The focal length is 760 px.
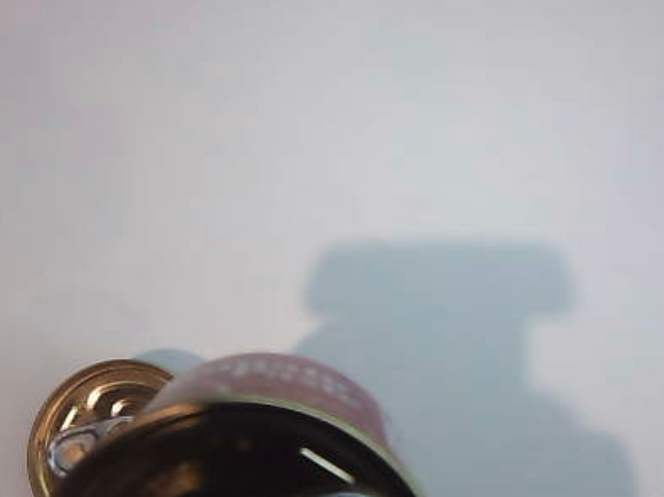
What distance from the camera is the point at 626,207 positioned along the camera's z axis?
25.8 centimetres

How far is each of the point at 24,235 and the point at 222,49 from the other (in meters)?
0.099

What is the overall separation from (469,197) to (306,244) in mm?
58

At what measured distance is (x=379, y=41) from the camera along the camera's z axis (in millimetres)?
281

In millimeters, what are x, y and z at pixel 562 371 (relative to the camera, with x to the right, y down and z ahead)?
(74, 40, 246)

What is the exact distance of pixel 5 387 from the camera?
261mm

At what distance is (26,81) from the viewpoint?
29.0 centimetres

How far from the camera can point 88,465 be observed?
0.296 ft

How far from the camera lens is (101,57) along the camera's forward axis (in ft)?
0.949

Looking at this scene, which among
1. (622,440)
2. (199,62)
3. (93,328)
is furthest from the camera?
(199,62)

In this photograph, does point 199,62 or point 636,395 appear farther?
point 199,62

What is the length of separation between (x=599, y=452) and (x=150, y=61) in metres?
0.207

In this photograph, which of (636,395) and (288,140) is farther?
(288,140)

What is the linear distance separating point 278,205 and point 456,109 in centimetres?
7.1

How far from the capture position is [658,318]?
248 millimetres

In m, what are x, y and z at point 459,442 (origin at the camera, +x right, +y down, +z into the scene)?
(0.041, 0.063, 0.243)

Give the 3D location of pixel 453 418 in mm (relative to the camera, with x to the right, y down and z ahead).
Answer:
(39, 55, 245)

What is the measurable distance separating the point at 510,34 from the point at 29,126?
0.177 m

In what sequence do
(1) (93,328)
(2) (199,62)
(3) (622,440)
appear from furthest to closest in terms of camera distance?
(2) (199,62)
(1) (93,328)
(3) (622,440)

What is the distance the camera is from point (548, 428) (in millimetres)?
242

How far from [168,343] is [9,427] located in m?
0.061

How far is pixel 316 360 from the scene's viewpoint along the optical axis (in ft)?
0.833

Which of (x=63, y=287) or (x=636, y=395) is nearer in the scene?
(x=636, y=395)
